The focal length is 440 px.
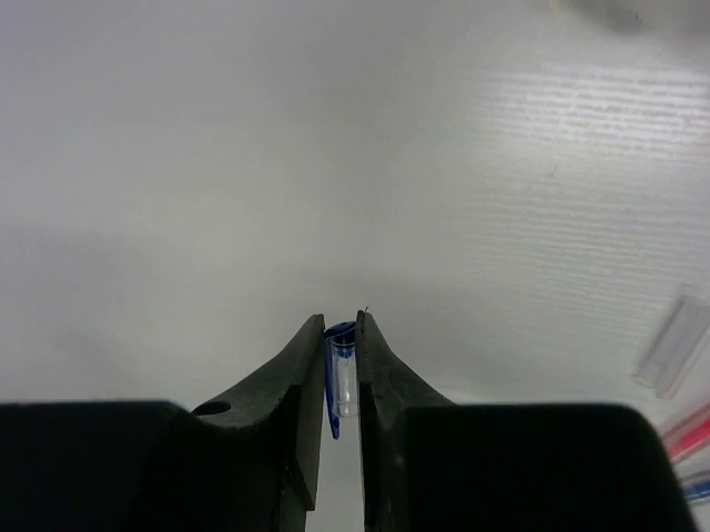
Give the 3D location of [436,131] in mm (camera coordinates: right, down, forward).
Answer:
(36, -62, 197)

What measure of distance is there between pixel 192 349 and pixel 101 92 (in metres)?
0.15

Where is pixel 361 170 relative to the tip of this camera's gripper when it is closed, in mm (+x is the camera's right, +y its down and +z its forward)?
(7, -66, 59)

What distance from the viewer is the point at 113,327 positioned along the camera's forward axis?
0.851ft

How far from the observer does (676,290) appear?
0.18 metres

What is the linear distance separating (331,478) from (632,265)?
0.18m

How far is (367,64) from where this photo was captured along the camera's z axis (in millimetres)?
202

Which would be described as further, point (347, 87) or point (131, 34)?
point (131, 34)

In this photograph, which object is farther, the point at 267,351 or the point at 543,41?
the point at 267,351

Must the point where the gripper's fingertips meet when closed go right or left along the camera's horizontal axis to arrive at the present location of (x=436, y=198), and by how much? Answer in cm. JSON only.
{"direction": "right", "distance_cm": 4.1}

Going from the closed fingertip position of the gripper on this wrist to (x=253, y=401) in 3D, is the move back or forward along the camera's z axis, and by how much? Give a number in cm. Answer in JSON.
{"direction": "back", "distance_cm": 7.1}

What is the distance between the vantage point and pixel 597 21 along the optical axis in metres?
0.17

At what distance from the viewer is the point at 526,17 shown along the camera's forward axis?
0.597 ft

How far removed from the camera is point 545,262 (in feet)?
0.63

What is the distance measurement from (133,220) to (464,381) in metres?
0.20

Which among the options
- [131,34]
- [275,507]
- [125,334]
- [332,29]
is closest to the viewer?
[275,507]

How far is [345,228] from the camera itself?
0.21 metres

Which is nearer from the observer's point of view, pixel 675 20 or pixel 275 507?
pixel 275 507

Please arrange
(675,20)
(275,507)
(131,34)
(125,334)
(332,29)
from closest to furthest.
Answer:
1. (275,507)
2. (675,20)
3. (332,29)
4. (131,34)
5. (125,334)

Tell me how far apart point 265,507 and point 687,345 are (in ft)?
0.62

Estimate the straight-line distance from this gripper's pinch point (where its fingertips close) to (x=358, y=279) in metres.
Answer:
0.07

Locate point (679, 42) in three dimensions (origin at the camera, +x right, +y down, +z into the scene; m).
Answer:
(0.126, -0.088, 0.169)

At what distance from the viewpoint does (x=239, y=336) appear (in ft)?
0.78

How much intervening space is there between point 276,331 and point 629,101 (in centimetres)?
19.1

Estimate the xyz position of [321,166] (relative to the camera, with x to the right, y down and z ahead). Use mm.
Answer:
(-18, -50, 213)

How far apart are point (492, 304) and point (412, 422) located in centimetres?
17.6

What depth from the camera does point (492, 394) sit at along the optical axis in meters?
0.20
